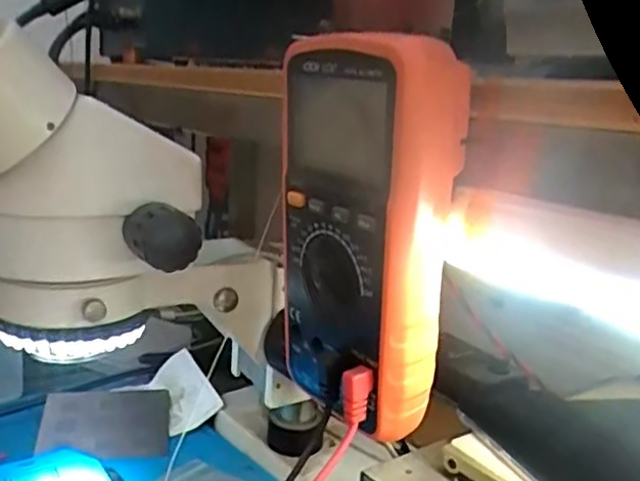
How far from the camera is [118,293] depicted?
14.23 inches

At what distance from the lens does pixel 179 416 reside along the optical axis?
1.825ft

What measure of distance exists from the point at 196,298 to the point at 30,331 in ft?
0.310

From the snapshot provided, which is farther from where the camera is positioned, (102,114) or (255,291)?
(255,291)

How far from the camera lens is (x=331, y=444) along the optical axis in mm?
513

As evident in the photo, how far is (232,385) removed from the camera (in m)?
0.600

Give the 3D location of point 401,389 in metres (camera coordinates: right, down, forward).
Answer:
(0.037, 0.067, 0.291)

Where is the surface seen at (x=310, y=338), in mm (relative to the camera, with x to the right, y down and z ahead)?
(-5, 50, 331)

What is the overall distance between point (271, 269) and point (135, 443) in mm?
211

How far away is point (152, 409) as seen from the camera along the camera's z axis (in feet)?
1.828

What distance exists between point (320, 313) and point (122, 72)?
15.44 inches

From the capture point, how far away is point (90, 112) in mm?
319

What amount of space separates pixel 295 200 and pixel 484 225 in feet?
0.297

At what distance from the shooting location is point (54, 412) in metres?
0.540

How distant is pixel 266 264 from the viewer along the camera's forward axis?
0.418 meters

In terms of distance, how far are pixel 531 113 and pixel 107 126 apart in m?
0.205

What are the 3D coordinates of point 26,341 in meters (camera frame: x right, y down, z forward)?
(-0.162, 0.056, 0.356)

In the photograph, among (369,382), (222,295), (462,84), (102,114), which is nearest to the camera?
(462,84)

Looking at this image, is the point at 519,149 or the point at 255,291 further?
the point at 255,291

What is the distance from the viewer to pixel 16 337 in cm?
35.4

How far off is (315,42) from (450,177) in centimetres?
8.5

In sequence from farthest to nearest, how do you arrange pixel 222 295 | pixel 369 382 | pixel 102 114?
pixel 222 295 → pixel 102 114 → pixel 369 382

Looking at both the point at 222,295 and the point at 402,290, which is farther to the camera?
the point at 222,295
